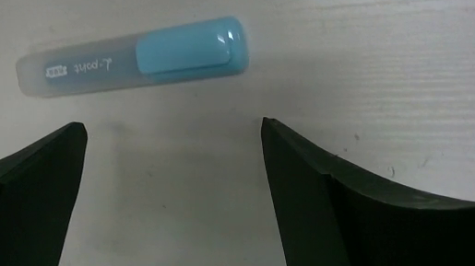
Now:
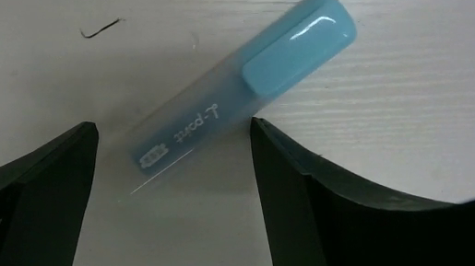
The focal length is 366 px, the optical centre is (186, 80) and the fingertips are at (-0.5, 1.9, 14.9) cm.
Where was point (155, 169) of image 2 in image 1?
[59, 85]
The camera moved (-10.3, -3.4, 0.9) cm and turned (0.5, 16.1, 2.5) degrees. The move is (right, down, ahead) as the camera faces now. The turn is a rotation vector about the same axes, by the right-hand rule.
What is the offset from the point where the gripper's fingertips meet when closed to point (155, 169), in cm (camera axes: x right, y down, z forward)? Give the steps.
Same point in image 1: (59, 85)
Lens distortion: small
With the camera's turn undone = (59, 85) rotated by (-0.5, -16.1, -2.5) degrees = (-72, 98)
Shift in x = -72 - 155 = -227 px
Pixels from centre = -72 - 186 = -258 px
Depth = (focal length · move right - pixels from centre · move ahead) / shift = (366 · (-10.3) - (-258) · 0.9) / (-227) = (-3769.8 - (-232.2)) / (-227) = -3537.6 / (-227) = 15.6 cm
Right of the camera = (x - centre x) · depth / focal length = (155 - 186) · 15.6 / 366 = -1.3 cm
Down from the camera = (y - centre y) · depth / focal length = (169 - 80) · 15.6 / 366 = 3.8 cm
From the fingertips = (right, down, depth) - fingertips = (-1.3, 3.8, 15.6) - (-0.5, 1.9, 14.9) = (-0.8, 1.9, 0.7) cm
Between the fingers? maybe
